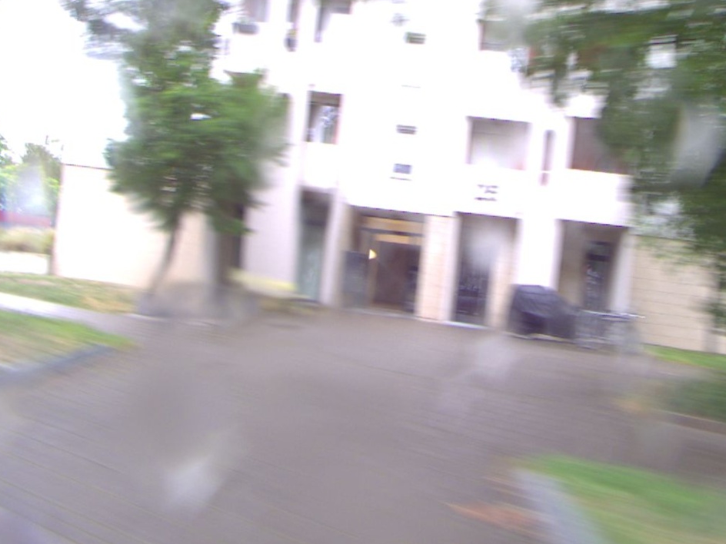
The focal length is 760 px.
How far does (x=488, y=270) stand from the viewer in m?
22.1

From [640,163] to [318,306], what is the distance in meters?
13.6

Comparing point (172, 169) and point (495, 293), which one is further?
point (495, 293)

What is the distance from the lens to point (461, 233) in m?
22.1

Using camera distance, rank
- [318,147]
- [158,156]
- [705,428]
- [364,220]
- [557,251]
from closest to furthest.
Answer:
[705,428]
[158,156]
[557,251]
[318,147]
[364,220]

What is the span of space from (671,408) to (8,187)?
49.4 meters

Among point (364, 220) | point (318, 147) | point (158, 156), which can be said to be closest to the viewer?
point (158, 156)

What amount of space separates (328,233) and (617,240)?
8241mm

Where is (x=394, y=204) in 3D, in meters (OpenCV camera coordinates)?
(0.97, -1.91, 22.38)

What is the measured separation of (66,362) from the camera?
861 centimetres

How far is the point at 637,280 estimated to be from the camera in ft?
69.8

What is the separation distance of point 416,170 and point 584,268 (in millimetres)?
5649

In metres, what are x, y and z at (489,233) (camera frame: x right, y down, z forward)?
(4.48, -1.31, 26.34)

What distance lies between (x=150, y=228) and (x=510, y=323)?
849 cm

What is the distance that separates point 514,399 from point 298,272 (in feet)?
47.2

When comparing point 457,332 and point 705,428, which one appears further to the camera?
point 457,332

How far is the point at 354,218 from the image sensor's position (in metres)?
23.6

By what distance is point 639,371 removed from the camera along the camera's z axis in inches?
542

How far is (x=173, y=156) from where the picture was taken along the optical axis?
14.5m

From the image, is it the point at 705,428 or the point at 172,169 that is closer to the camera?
the point at 705,428

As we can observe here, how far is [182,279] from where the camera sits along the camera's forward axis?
2157 centimetres

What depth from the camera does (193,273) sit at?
21.5m

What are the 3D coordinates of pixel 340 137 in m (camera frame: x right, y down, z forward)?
(-0.58, -3.64, 21.57)
